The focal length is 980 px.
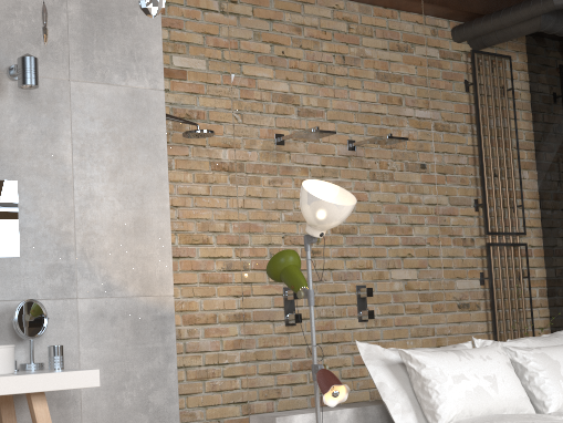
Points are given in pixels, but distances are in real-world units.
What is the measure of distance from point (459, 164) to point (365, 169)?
76 cm

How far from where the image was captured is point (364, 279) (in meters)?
5.27

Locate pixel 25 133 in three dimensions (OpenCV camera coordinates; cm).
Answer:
(-128, -39, 485)

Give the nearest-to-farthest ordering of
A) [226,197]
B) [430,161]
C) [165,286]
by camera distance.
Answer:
[165,286] < [430,161] < [226,197]

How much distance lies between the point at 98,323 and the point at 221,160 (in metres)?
1.55

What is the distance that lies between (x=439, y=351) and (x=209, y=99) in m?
2.21

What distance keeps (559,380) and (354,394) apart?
1.06 metres

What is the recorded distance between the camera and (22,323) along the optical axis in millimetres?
4585

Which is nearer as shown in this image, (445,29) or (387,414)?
(387,414)

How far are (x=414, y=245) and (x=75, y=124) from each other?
1.98 m

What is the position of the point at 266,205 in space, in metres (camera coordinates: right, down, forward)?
(-0.08, -0.03, 4.93)

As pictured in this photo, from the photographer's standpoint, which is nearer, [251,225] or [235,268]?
[251,225]

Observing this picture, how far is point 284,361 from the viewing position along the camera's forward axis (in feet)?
16.0

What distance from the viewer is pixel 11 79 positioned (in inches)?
190

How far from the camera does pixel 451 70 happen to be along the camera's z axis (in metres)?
5.91

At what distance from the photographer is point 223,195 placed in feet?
19.9

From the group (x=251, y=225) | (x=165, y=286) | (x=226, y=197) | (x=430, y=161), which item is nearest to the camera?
(x=251, y=225)

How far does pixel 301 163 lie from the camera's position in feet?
16.7

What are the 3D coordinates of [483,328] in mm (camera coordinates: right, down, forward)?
(1176, 681, 5808)

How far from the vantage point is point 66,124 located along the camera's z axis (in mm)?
4993

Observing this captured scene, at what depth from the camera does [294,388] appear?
193 inches

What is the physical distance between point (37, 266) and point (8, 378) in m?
0.86

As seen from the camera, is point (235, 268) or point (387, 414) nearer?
point (387, 414)
